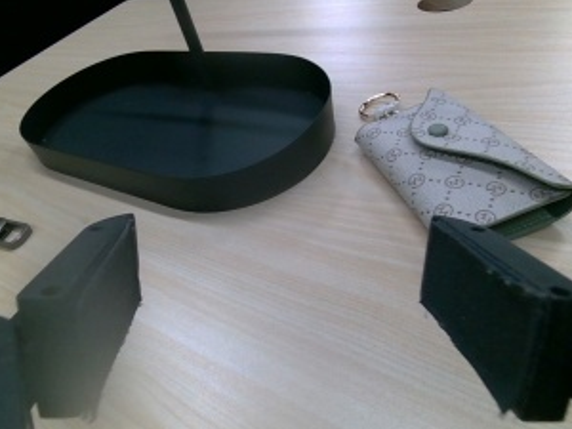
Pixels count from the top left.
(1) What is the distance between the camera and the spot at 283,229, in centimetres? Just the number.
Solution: 24.1
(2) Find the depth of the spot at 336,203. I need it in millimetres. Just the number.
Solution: 249
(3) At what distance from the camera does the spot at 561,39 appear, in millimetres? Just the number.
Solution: 327
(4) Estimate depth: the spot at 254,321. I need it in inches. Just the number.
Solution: 7.9
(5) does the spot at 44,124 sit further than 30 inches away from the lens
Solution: no
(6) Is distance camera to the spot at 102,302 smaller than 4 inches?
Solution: yes
